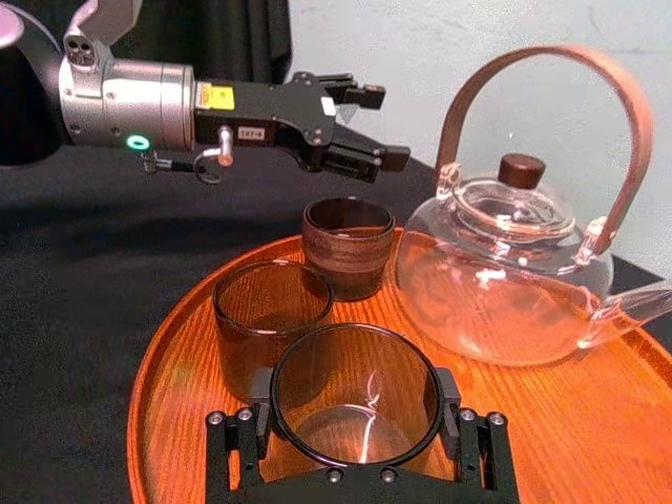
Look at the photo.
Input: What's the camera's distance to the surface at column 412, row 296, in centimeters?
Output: around 29.2 cm
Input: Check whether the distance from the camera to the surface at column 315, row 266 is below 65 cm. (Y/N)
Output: Y
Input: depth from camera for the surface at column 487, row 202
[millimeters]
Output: around 272 mm
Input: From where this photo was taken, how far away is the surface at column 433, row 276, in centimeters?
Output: around 27.7 cm
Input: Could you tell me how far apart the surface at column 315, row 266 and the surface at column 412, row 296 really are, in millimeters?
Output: around 79 mm
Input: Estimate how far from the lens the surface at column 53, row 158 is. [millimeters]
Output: around 569 mm
